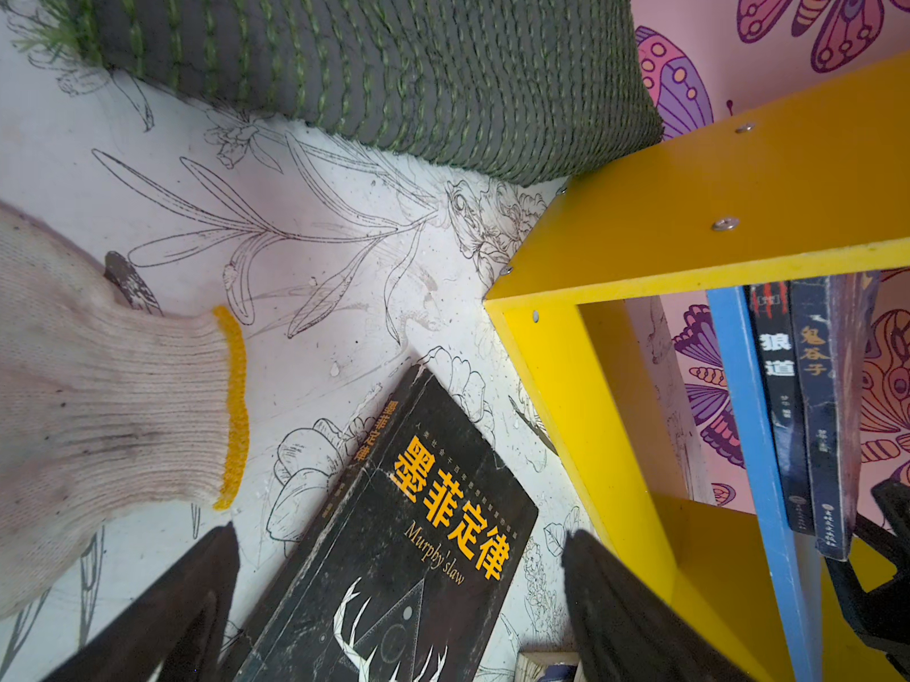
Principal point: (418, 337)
what's the x/y/z offset of the black book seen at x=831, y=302 from the fingertips in cm? camera axes: x right, y down, z forward

20.8, -6.5, 8.8

